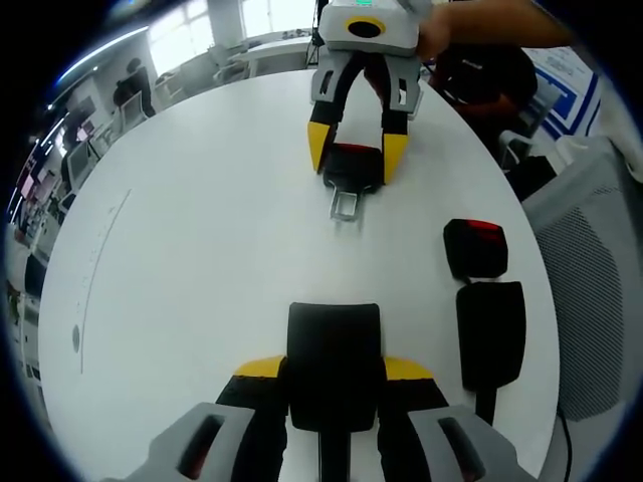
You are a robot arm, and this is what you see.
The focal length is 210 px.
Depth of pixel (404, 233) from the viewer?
0.161 metres
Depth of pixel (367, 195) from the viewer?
0.178 metres
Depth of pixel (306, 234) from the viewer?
0.161 metres
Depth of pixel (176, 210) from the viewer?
0.178 metres
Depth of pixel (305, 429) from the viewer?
0.081 metres
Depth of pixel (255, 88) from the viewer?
0.333 metres
